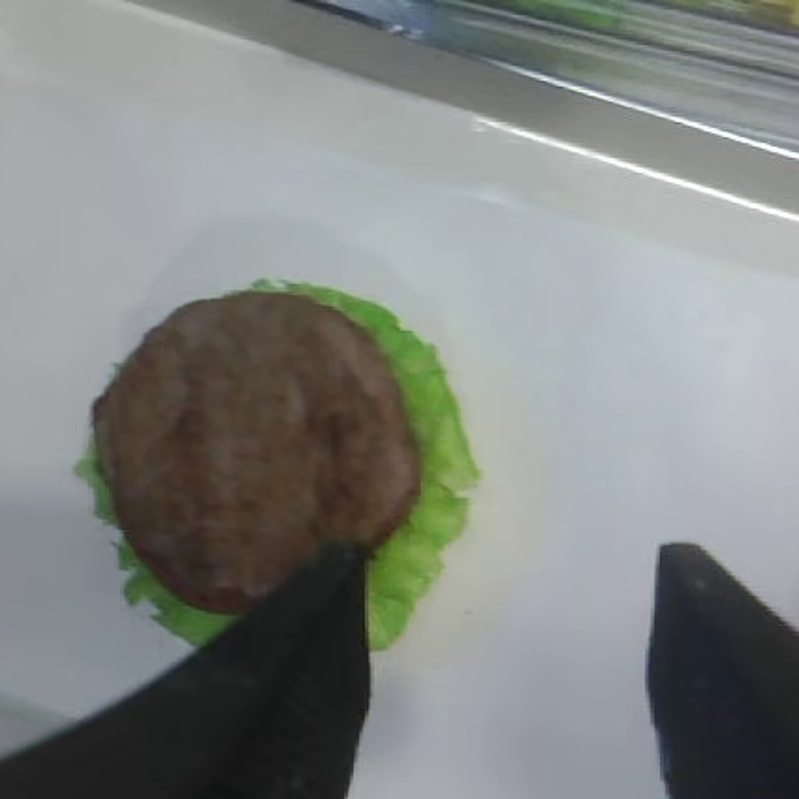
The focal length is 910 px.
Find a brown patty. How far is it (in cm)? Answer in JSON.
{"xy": [254, 437], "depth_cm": 26.0}
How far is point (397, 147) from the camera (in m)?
0.30
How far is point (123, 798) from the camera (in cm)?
6.0
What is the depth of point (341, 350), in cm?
25.2
